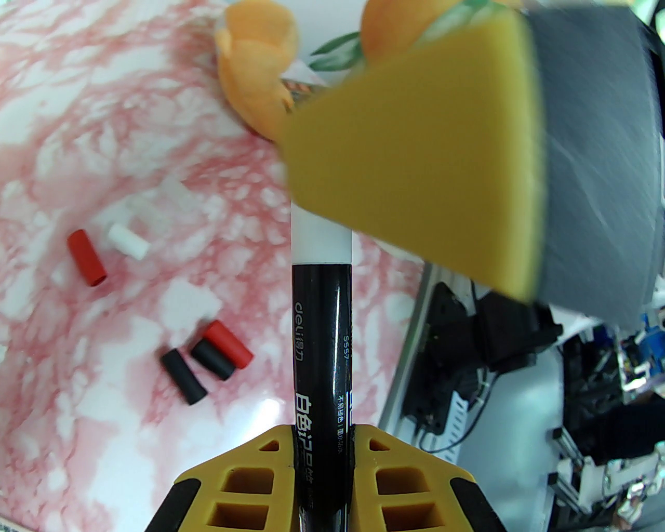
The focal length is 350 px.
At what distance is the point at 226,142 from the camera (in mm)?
322

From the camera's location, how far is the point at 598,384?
7.302 feet

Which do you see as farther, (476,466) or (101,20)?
(476,466)

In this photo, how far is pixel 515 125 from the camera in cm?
3.1

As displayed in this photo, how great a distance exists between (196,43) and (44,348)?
0.385 meters

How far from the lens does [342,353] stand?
77 mm

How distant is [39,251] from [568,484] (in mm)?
970

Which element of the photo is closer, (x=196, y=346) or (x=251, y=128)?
(x=196, y=346)

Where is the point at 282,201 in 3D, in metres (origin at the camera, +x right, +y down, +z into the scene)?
(-0.039, -0.064, 0.339)

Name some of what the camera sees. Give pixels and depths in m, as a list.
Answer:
- black-barrelled pen (322, 333): 0.076 m

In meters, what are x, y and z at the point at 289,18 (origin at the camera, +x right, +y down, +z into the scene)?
(-0.040, -0.297, 0.336)

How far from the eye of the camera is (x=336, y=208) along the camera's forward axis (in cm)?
5.0

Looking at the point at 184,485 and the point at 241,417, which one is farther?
the point at 241,417

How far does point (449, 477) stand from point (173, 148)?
12.25 inches

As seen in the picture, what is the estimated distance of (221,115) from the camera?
1.085 ft

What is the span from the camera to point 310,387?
0.247ft

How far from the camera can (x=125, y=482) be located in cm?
15.9

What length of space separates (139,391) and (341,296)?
0.602 feet
